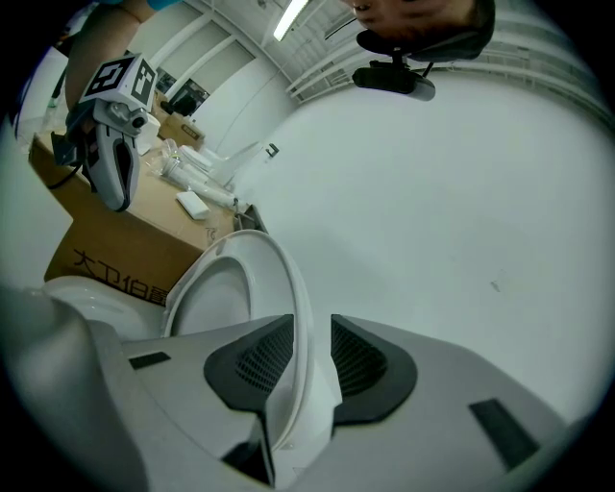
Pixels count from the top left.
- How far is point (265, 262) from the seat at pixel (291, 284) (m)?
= 0.051
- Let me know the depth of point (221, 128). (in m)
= 2.333
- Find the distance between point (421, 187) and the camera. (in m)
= 0.321
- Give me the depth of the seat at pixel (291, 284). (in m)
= 0.144
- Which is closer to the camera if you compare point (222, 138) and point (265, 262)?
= point (265, 262)
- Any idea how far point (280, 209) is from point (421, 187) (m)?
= 0.593
